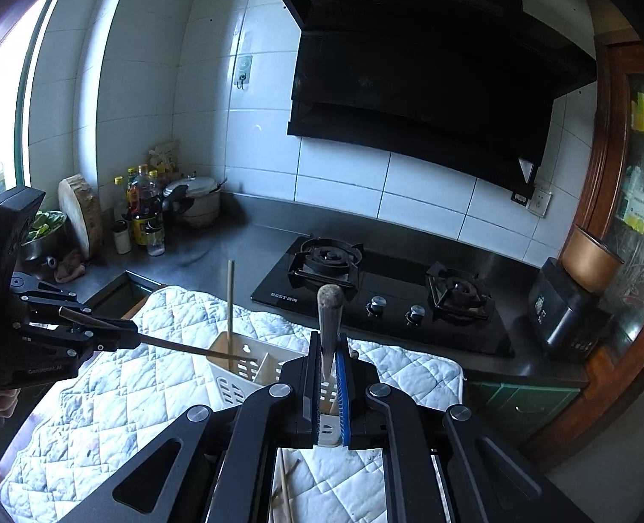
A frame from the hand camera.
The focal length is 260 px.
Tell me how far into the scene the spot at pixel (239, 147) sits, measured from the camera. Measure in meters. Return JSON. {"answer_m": 0.959}
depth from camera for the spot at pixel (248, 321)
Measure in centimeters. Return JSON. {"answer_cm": 54.7}
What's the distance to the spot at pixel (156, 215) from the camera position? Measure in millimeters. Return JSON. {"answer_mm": 742}
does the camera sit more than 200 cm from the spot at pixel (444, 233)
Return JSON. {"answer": false}
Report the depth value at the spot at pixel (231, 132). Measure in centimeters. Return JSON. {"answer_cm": 93.6}
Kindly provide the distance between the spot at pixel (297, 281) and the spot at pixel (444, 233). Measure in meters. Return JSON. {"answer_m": 0.587}
